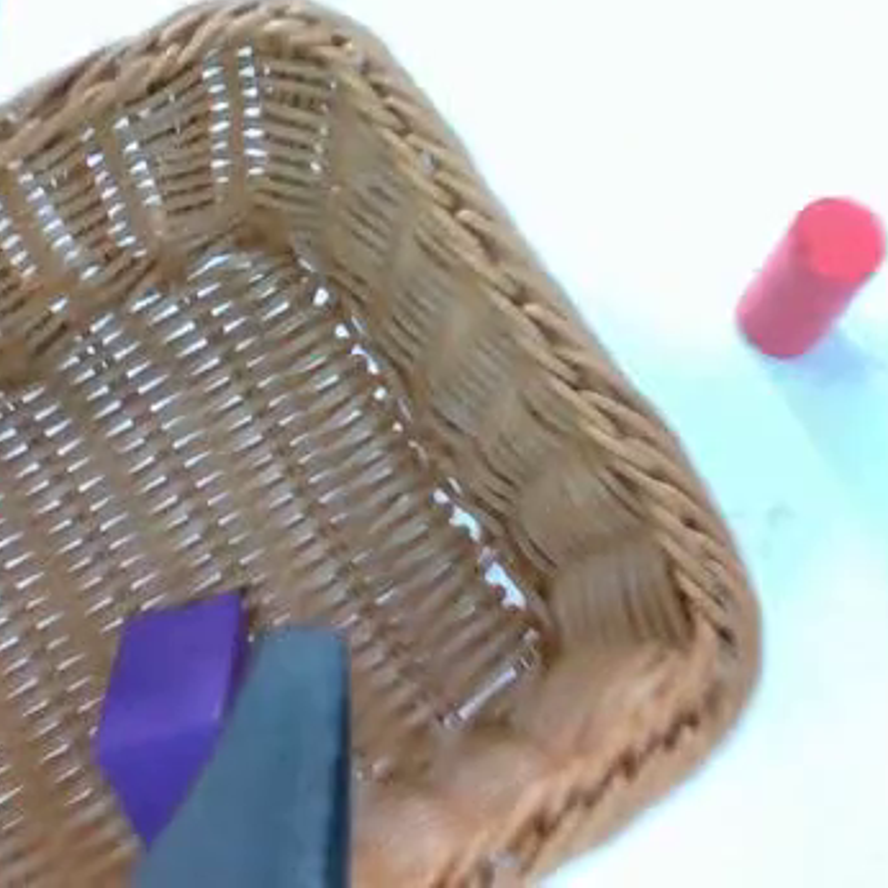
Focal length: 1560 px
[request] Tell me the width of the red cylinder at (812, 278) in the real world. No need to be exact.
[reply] 3 cm
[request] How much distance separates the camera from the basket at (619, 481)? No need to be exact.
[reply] 36 cm
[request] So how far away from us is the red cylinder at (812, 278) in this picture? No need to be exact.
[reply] 47 cm
